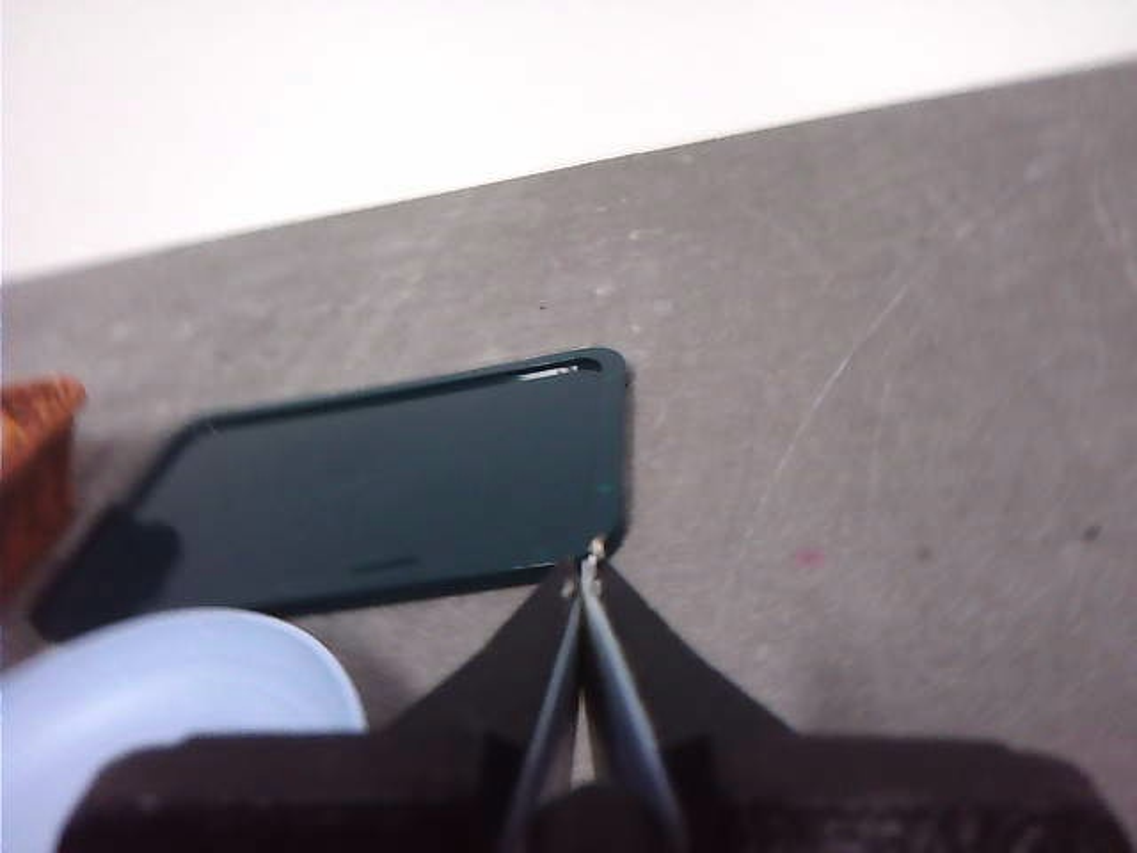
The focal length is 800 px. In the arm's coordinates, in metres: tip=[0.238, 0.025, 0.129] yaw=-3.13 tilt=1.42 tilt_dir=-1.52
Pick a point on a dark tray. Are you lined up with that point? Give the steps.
Dark tray: at (393, 482)
Spot straight below the gripper: below the image
Error right in the image ≈ -0.115 m
Error up in the image ≈ 0.215 m
Image right, in the arm's axes = (cos(yaw), sin(yaw)) = (cos(-3.13), sin(-3.13)) = (-1.000, -0.012)
Image up, in the arm's axes = (-sin(yaw), cos(yaw)) = (0.012, -1.000)
Move = error right × image right + error up × image up = -0.115 × (-1.000, -0.012) + 0.215 × (0.012, -1.000) = (0.118, -0.214) m
New position = tip + move = (0.238, 0.025) + (0.118, -0.214) = (0.356, -0.189) m
Distance to move = √(0.118² + (-0.214)²) = 0.244 m
Lined up (within 0.02 m)? 0.244 ≥ 0.02, so no
